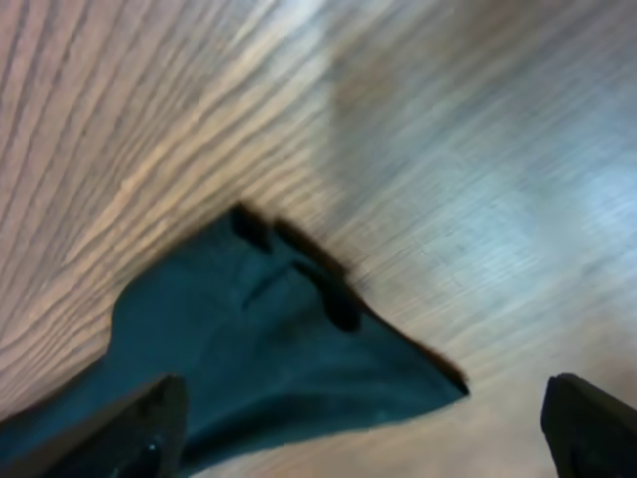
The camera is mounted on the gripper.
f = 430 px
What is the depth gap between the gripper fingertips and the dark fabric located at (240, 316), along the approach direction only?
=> 4.8 in
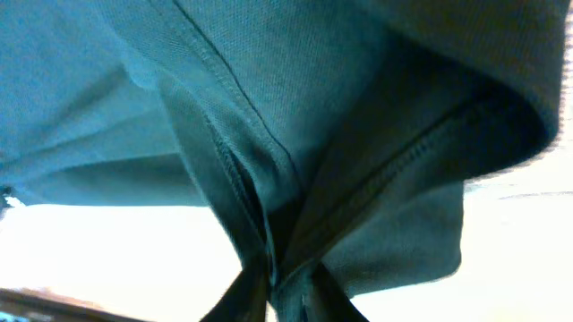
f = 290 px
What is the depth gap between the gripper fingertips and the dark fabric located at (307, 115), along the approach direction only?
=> 1.2 in
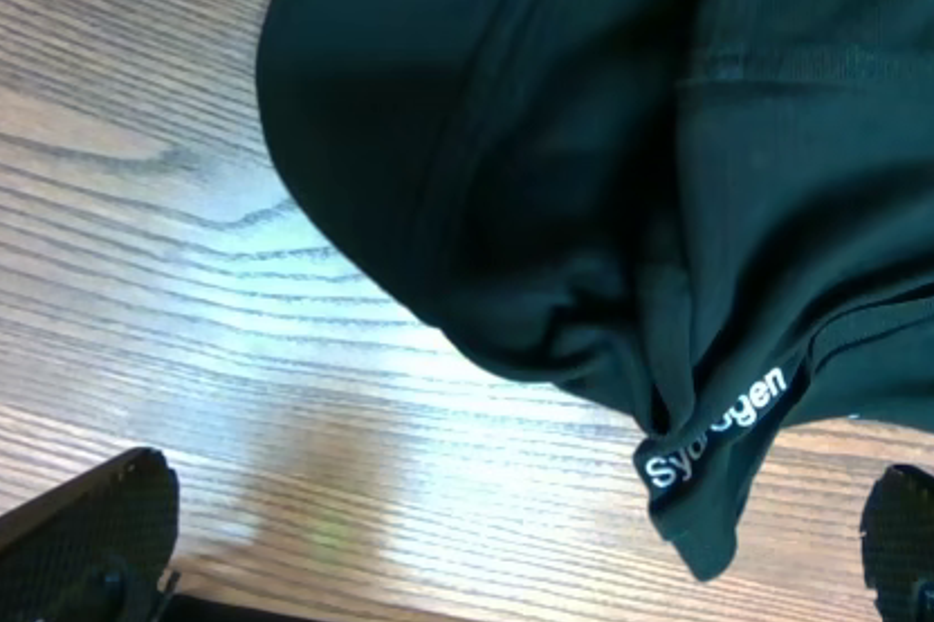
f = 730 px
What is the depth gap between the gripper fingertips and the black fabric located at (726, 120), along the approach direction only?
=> 4.2 in
